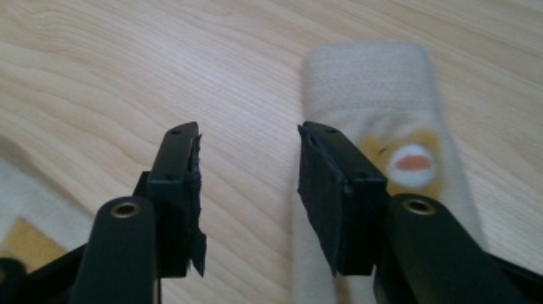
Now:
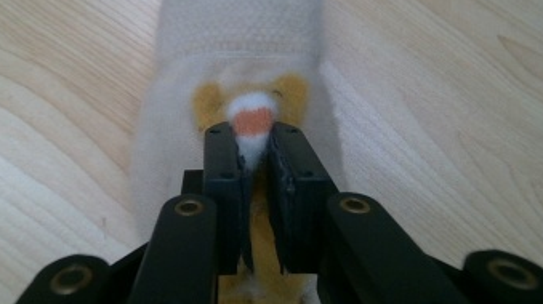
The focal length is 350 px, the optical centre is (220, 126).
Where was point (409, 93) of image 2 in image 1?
[515, 141]
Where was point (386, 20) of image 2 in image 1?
[476, 84]
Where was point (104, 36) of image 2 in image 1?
[244, 113]
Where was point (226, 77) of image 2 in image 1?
[358, 134]
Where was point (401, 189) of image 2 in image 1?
[534, 227]
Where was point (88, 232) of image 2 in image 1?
[247, 276]
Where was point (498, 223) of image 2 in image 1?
out of view
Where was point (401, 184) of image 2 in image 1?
[532, 222]
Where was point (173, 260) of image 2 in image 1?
on the gripper
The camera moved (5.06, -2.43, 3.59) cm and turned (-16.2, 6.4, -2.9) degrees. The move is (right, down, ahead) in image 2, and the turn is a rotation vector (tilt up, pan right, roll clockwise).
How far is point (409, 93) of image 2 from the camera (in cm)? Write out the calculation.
Same point in image 1: (515, 141)
Lens distortion: small
Without the rotation = (515, 141) rotated by (16.2, -6.4, 2.9) degrees = (460, 57)
Parallax in x = 460 - 409 = 51 px
Pixels from centre = 460 - 220 = 240 px
Depth = (focal length * move right - pixels from centre * move ahead) / parallax = (350 * 5.06 - 240 * 3.59) / 51 = (1771 - 861.6) / 51 = 909.4 / 51 = 17.8 cm
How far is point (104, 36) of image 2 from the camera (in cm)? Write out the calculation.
Same point in image 1: (244, 113)
Lens distortion: small
Without the rotation = (244, 113) rotated by (16.2, -6.4, 2.9) degrees = (208, 10)
Parallax in x = 208 - 104 = 104 px
Pixels from centre = 208 - 220 = -12 px
Depth = (focal length * move right - pixels from centre * move ahead) / parallax = (350 * 5.06 - (-12) * 3.59) / 104 = (1771 - (-43.08)) / 104 = 1814.08 / 104 = 17.4 cm
